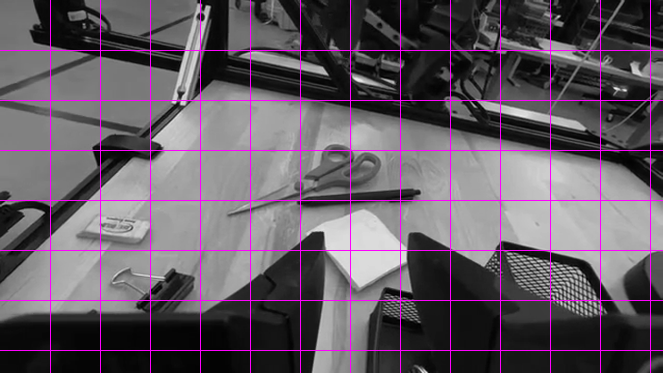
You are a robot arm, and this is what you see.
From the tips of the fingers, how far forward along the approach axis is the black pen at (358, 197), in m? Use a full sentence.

Counting only the direction the gripper points, the black pen at (358, 197) is ahead of the jaw tips by 0.232 meters.

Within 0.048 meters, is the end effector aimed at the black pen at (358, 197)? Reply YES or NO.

NO.

